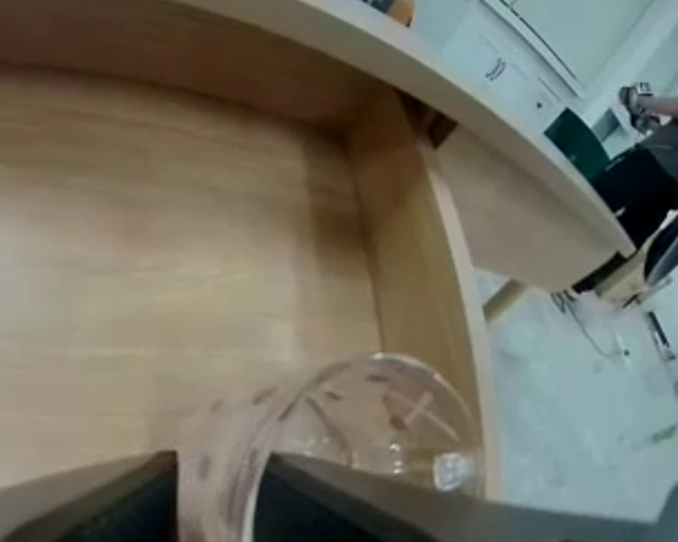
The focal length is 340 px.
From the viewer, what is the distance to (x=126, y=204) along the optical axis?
0.491 ft

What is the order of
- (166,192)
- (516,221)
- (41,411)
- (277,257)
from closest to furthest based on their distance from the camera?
1. (41,411)
2. (166,192)
3. (277,257)
4. (516,221)

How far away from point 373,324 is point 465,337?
6.4 cm

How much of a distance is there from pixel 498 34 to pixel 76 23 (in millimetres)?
1999

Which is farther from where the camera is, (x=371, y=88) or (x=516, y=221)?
(x=516, y=221)

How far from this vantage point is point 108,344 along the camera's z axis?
0.400 feet

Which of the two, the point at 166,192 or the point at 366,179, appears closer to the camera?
the point at 166,192

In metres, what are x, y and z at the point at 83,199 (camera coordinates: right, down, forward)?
(-0.126, -0.039, 0.136)

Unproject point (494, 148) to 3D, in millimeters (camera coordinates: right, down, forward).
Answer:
(110, -83, 235)

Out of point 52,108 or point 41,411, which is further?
point 52,108

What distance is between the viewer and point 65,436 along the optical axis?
9.8 cm

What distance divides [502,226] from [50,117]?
14.44 inches

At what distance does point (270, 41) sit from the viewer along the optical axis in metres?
0.19

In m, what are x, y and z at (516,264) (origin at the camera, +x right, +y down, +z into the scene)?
(0.204, -0.009, 0.396)

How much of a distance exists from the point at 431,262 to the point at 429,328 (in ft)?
0.12

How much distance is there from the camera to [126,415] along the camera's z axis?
116 millimetres

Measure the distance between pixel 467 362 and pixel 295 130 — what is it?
0.19m

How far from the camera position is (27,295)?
0.346 feet

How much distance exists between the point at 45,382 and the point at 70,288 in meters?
0.04

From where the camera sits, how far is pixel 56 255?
11.9 cm

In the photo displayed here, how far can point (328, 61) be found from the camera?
0.21 meters

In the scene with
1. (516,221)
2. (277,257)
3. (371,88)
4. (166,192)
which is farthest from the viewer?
(516,221)

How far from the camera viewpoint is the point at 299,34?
0.400ft
